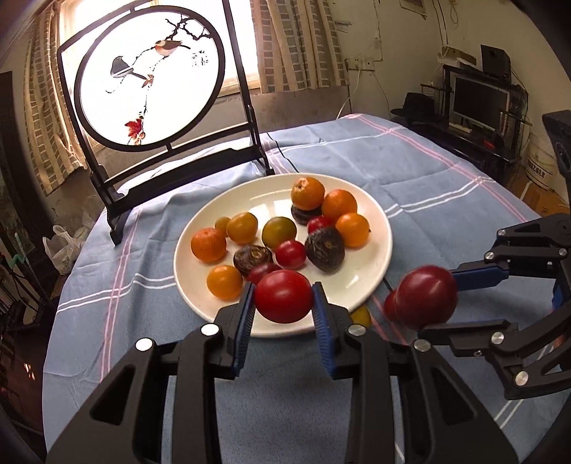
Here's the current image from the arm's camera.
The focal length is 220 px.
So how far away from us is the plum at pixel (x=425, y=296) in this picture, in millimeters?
96 millimeters.
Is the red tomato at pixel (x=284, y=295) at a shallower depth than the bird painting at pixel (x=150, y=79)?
Yes.
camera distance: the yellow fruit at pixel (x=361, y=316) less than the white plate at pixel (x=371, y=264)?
Yes.
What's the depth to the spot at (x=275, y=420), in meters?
0.127 meters.
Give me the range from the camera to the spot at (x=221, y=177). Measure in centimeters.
45.6 centimeters.
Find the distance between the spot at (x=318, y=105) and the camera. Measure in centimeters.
101.6 centimeters.
